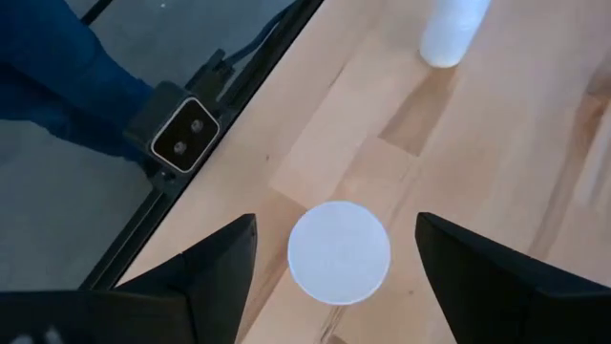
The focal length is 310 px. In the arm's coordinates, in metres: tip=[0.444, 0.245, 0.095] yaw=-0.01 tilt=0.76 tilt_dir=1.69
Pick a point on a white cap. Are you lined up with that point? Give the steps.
White cap: at (338, 242)
Going straight down, the gripper lands at: (343, 240)
Offset right in the picture ≈ -0.002 m
Offset up in the picture ≈ 0.000 m
Picture right, in the arm's axes = (cos(yaw), sin(yaw)) = (cos(-0.01), sin(-0.01)) = (1.000, -0.010)
Picture up, in the arm's axes = (-sin(yaw), cos(yaw)) = (0.010, 1.000)
Move = offset right · picture right + offset up · picture up = -0.002 · (1.000, -0.010) + 0.000 · (0.010, 1.000) = (-0.002, 0.000) m
New position = tip + move = (0.444, 0.245) + (-0.002, 0.000) = (0.442, 0.245) m
Distance to move = √((-0.002)² + 0.000²) = 0.002 m
Lined up (within 0.02 m)? 0.002 < 0.02, so yes
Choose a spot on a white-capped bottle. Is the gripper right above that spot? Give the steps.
White-capped bottle: at (456, 17)
Going straight down, the gripper lands at: (343, 240)
Offset right in the picture ≈ 0.076 m
Offset up in the picture ≈ 0.139 m
Picture right, in the arm's axes = (cos(yaw), sin(yaw)) = (cos(-0.01), sin(-0.01)) = (1.000, -0.010)
Picture up, in the arm's axes = (-sin(yaw), cos(yaw)) = (0.010, 1.000)
Move = offset right · picture right + offset up · picture up = 0.076 · (1.000, -0.010) + 0.139 · (0.010, 1.000) = (0.077, 0.138) m
New position = tip + move = (0.444, 0.245) + (0.077, 0.138) = (0.521, 0.383) m
Distance to move = √(0.077² + 0.138²) = 0.158 m
Lined up (within 0.02 m)? 0.158 ≥ 0.02, so no
